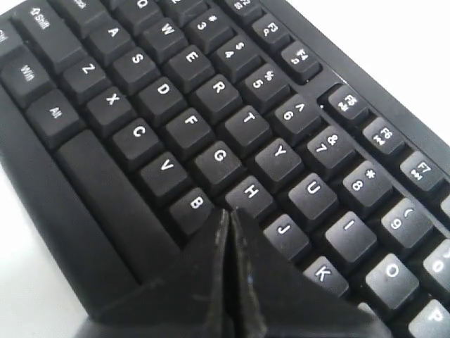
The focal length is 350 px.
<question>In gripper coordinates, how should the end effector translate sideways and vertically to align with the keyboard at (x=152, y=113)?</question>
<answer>Aligning the claw with the keyboard at (x=152, y=113) in gripper coordinates takes 1.2 inches to the left and 1.6 inches up.</answer>
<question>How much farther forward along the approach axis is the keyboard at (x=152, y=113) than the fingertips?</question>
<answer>The approach depth from the fingertips to the keyboard at (x=152, y=113) is about 1.5 inches.</answer>
